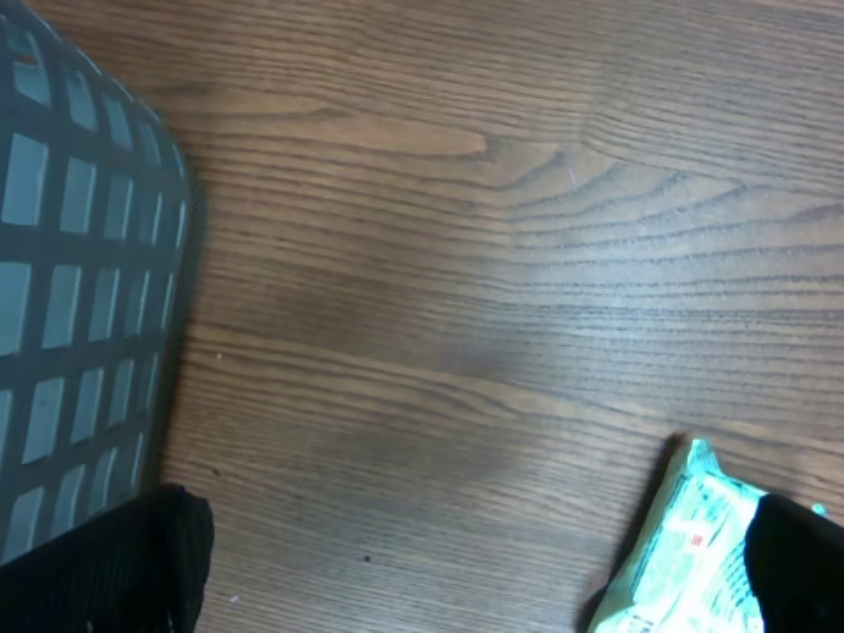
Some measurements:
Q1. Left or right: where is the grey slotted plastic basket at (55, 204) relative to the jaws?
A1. Left, judging by the image.

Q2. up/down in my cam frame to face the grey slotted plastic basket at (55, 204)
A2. Go up.

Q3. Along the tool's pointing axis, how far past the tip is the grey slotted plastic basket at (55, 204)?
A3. I'd say 9.2cm.

